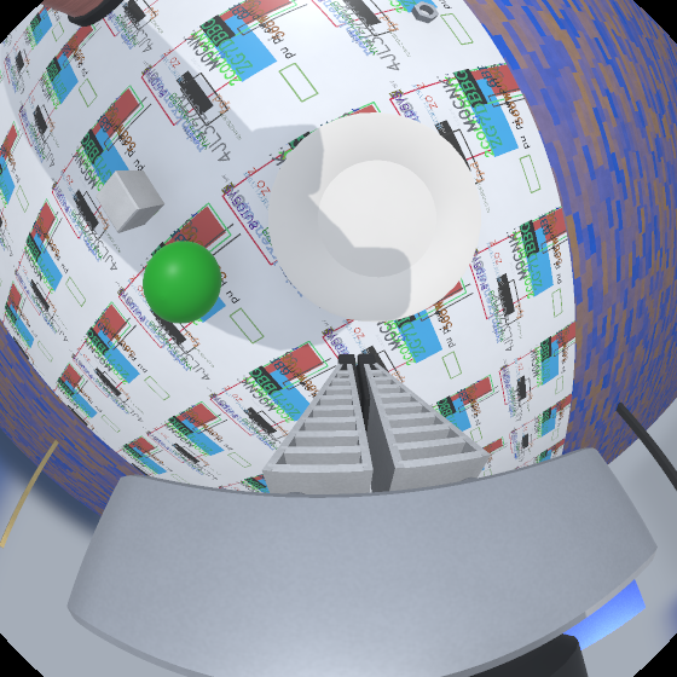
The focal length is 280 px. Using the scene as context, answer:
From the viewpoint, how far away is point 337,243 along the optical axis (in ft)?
0.725

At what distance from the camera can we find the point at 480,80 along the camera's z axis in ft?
0.484

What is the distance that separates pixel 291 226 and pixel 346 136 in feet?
0.274

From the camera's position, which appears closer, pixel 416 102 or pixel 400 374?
pixel 416 102

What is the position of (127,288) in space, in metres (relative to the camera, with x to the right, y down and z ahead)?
(-0.216, -0.051, 0.226)

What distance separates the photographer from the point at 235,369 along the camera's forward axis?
28.3 centimetres

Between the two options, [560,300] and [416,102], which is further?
[560,300]

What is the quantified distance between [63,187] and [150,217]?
0.454 feet

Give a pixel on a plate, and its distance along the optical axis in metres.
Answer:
(374,217), 0.211 metres

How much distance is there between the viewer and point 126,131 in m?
0.149

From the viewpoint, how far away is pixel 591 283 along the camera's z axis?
1.007 meters

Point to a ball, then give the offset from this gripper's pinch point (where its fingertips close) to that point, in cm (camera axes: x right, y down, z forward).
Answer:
(181, 282), offset (-11.5, -5.2, 5.6)

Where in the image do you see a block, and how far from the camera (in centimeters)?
(129,200), 15.0 centimeters

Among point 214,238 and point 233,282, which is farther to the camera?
point 233,282

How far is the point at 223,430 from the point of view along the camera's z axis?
0.331m

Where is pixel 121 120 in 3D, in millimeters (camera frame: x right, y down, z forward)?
(-198, -199, 142)

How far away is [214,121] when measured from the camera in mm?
162

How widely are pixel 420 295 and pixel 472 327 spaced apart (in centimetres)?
8.2

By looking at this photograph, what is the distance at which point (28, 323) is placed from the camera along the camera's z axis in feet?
0.744

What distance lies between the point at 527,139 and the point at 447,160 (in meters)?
0.104
